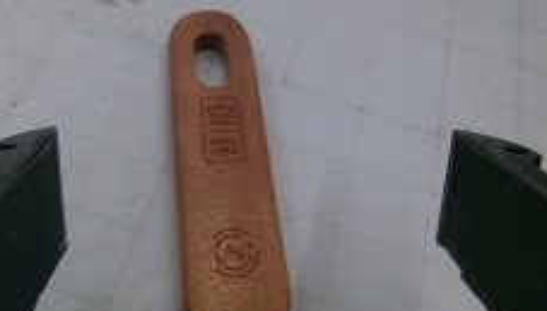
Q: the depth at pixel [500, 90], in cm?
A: 17.8 centimetres.
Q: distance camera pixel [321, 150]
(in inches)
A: Maybe 6.0 inches.
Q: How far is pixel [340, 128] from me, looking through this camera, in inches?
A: Around 6.2 inches.
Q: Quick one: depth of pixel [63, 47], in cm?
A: Estimated at 15.2 centimetres.
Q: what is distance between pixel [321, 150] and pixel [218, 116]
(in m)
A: Approximately 0.032 metres.
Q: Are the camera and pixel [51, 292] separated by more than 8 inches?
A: Nope
